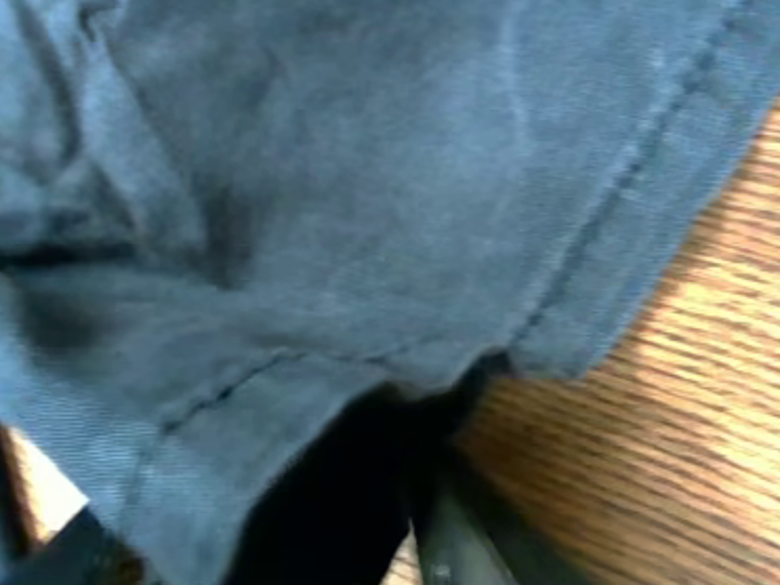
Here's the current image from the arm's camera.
[INFO] the denim horizontal side vs hand: left
[INFO] fingertip plane to the denim: 4.9 centimetres
